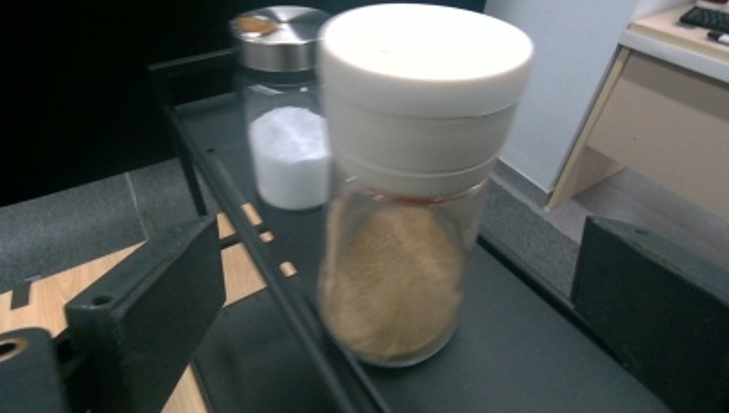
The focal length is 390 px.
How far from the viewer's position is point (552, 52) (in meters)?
1.320

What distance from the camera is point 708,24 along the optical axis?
3.493 feet

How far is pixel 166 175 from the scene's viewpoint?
160.5 cm

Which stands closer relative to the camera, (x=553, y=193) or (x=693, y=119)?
(x=693, y=119)

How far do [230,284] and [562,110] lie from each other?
1.284 meters

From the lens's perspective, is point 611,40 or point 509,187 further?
point 509,187

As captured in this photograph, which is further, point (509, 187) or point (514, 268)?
point (509, 187)

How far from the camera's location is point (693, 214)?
158.3cm

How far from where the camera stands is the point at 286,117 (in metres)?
0.251

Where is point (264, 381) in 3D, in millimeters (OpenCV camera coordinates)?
(-113, 199, 441)

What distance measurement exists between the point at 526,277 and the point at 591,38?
4.051 feet

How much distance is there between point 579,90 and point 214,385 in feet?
4.465

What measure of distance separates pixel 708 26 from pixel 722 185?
17.43 inches

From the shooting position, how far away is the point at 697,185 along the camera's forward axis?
1156 mm

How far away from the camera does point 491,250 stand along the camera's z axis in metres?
0.288

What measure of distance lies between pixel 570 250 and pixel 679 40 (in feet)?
2.253

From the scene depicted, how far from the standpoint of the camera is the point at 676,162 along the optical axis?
3.852ft

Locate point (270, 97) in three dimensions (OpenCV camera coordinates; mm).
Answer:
(-59, -68, 243)

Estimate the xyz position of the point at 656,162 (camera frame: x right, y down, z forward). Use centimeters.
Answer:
(91.0, -13.7, 121.3)

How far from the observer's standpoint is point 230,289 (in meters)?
0.540

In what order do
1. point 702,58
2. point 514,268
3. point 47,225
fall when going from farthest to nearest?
point 47,225
point 702,58
point 514,268

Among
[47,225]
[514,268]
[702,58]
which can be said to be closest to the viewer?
[514,268]

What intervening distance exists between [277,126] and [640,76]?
4.228 ft
